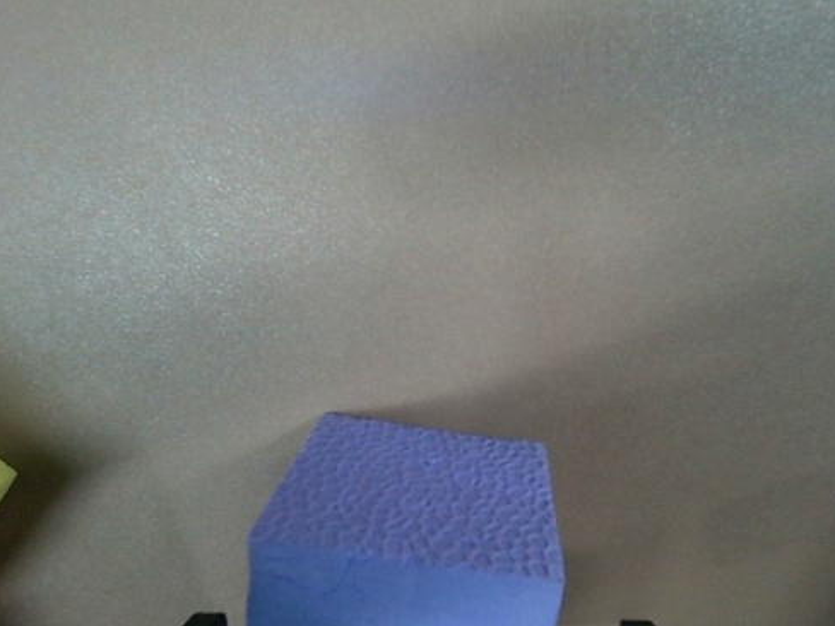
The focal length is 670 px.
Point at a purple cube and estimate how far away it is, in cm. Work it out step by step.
Location: (404, 596)
Edges: (249, 593), (554, 624)
Size in the image = sqrt((554 - 249)^2 + (624 - 593)^2) = 307 px
Physical size: about 5.7 cm
Distance = focal length * physical size / size in the image = 670 * 5.7 / 307 = 12.4 cm
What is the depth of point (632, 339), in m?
0.163
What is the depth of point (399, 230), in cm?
15.7
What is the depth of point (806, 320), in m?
0.160
